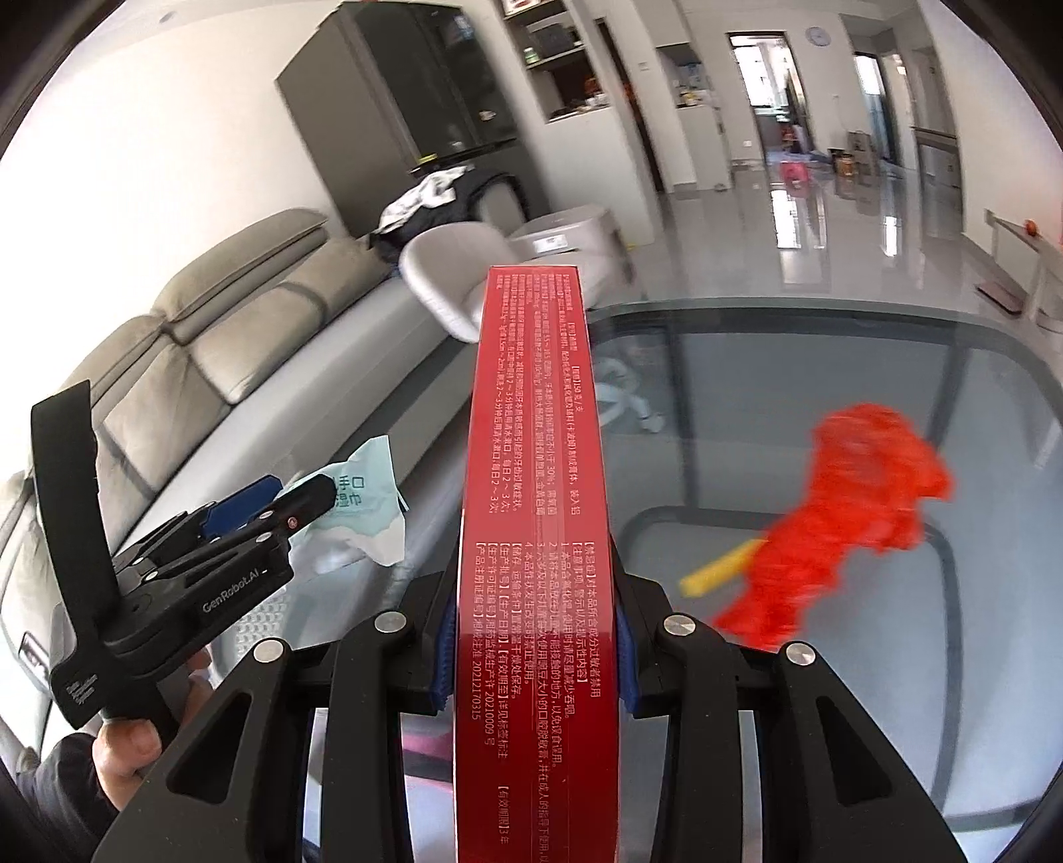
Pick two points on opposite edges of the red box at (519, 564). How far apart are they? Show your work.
Real span ≈ 3.5 cm
Edges: (460, 564), (609, 564)
Span in pixels = 609 - 460 = 149 px
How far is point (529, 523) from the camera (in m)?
0.10
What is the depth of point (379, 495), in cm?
18.9
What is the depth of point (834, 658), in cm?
15.8
